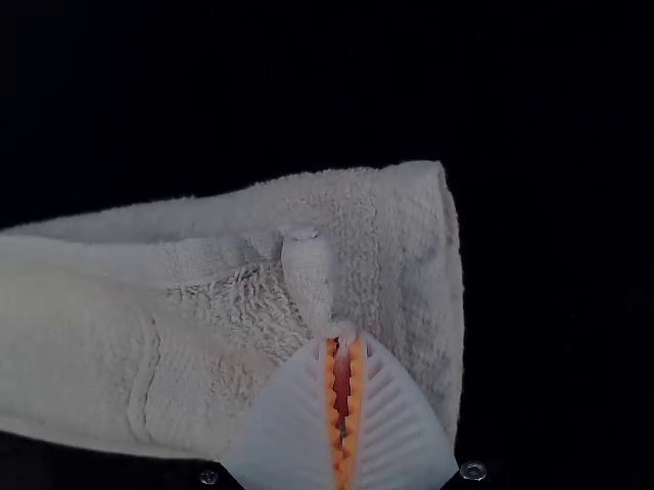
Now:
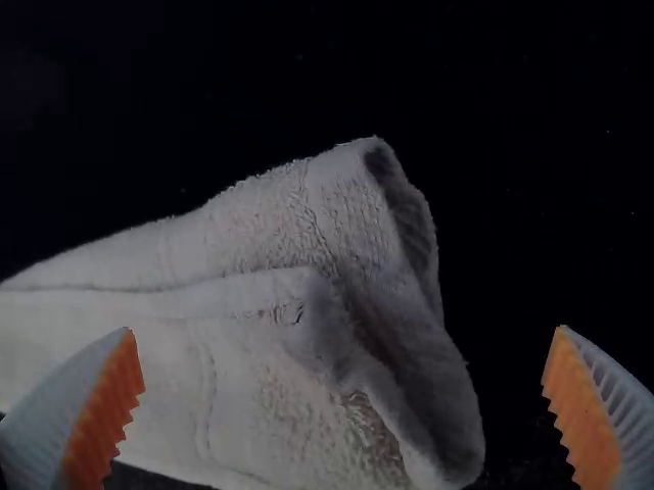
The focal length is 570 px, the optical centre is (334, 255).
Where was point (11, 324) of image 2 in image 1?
out of view
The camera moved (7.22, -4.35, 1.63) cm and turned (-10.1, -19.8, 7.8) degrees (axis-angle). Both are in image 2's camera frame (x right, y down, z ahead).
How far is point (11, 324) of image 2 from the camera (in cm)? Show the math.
Same point in image 1: out of view, so can't triangulate
Depth: about 31.2 cm
